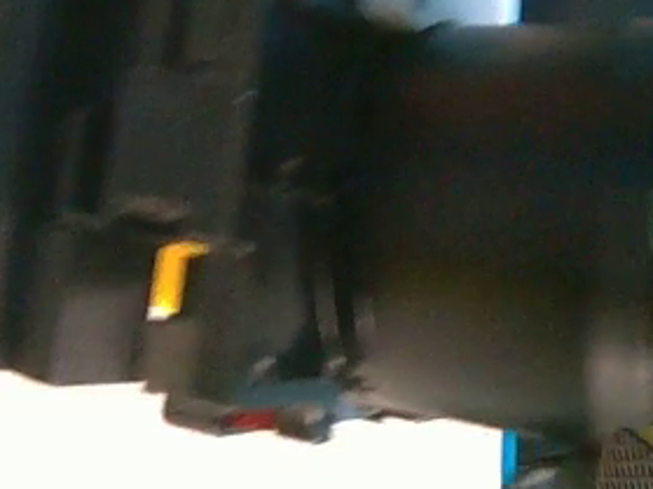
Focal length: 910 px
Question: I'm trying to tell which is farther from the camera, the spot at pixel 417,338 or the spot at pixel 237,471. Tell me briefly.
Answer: The spot at pixel 237,471, I'd say.

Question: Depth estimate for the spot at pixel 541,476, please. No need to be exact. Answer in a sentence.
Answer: The spot at pixel 541,476 sits about 12 centimeters away.

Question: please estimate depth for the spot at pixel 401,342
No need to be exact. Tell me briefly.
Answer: 12 centimeters or so.

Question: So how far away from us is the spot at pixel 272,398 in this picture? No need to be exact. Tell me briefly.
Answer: About 11 centimeters.

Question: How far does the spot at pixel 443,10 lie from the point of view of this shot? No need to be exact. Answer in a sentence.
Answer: It's roughly 13 centimeters from the lens.

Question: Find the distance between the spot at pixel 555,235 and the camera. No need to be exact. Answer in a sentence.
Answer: Its depth is about 10 centimeters.

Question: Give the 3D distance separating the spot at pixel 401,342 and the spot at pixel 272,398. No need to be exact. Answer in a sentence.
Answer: They're about 2 centimeters apart.

